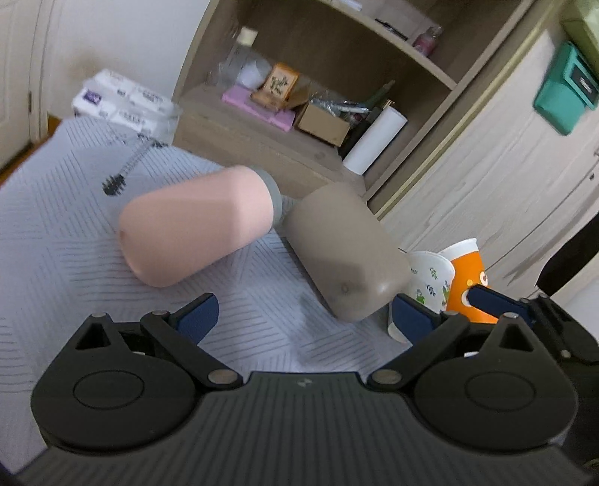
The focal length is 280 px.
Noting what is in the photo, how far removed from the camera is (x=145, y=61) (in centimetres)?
71.2

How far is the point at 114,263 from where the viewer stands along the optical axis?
0.508 feet

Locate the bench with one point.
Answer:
(49, 239)

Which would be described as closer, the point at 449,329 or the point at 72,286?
the point at 449,329

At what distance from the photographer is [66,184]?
163 mm

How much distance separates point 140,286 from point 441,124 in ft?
1.80

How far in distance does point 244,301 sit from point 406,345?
0.556 feet

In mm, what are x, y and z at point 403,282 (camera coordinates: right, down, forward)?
(77, 40, 203)

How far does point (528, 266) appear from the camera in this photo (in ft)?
2.09

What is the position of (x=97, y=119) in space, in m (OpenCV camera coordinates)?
(-0.217, -0.118, 0.221)

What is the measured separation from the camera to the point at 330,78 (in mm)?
683

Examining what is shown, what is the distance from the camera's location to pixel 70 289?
12.7 cm

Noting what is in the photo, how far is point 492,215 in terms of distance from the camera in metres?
0.54

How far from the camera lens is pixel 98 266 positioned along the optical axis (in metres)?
0.15

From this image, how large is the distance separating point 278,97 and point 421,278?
1.827 feet

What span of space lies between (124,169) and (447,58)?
651 millimetres

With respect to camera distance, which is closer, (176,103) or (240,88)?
(176,103)

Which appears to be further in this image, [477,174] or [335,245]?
[477,174]
